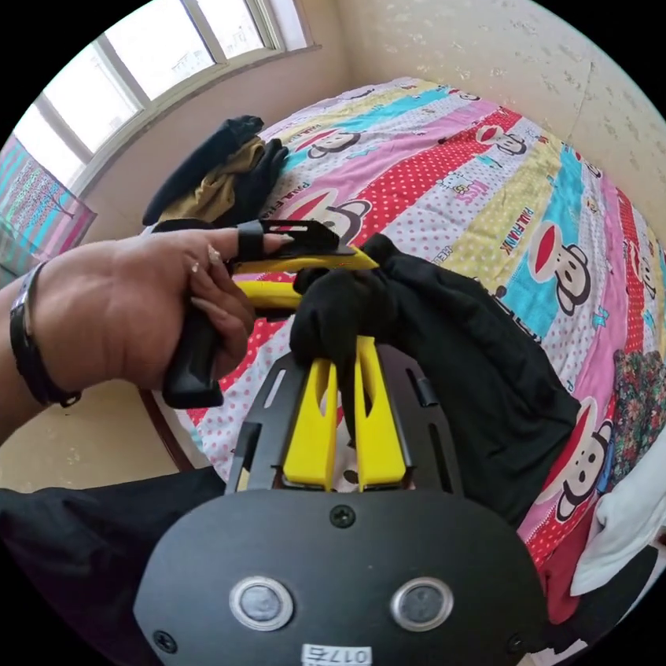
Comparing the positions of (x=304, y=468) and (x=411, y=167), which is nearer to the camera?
(x=304, y=468)

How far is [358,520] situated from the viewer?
40 millimetres

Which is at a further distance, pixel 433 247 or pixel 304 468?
pixel 433 247

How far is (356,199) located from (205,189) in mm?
314

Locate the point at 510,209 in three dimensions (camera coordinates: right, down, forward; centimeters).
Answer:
(36.2, -26.5, 32.5)

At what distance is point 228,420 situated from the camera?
29.6 centimetres

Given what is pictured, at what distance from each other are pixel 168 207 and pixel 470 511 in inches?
26.64

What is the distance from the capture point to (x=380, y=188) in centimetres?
40.0

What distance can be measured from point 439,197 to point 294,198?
0.303 meters

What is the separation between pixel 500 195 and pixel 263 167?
1.684 ft

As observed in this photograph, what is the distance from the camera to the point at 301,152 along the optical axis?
50.1 cm

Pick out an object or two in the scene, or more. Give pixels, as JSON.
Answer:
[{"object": "black long sleeve", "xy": [468, 386]}, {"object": "bed", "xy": [531, 197]}]

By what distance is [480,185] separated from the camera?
0.358 metres

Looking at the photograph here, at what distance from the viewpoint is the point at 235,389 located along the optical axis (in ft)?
1.031

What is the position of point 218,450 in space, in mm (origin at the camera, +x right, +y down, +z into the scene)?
(-176, 174, 278)

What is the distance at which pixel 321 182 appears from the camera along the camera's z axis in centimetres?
43.8

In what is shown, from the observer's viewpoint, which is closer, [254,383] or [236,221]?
[254,383]

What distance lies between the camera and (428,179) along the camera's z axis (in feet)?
1.257
